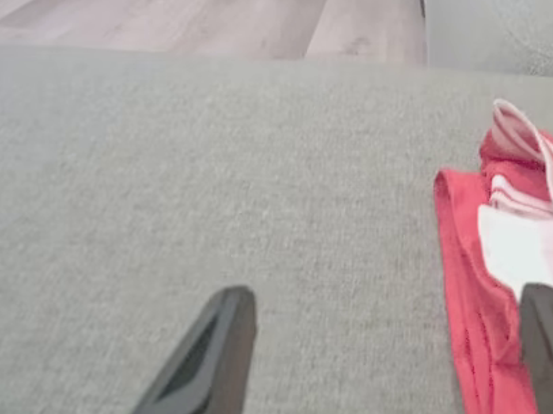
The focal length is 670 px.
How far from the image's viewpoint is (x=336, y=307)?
0.686 ft

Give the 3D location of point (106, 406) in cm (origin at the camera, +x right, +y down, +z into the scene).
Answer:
(-4.5, 5.4, 18.3)

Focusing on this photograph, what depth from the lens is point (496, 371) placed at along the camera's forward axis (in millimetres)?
170

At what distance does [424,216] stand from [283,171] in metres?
0.065

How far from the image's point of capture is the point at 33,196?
274 millimetres

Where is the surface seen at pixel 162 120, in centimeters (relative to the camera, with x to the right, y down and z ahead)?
(-5.3, -4.1, 33.5)

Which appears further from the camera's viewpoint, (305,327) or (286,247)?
(286,247)

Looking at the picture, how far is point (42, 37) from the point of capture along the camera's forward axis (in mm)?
1564

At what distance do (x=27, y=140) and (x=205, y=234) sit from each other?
0.119m

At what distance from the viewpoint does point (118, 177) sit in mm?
284

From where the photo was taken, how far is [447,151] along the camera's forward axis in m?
0.294

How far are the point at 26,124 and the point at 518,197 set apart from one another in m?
0.233

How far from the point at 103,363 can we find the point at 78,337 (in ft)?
0.047

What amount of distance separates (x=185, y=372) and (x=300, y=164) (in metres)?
0.201

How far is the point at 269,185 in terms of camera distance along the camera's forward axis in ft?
0.896

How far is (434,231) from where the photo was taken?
0.789ft

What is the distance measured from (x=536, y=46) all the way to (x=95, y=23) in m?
1.276

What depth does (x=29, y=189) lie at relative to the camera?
0.920 ft

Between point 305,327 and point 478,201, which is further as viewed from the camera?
point 478,201

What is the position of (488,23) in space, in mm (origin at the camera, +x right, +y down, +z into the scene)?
(220, -192, 682)
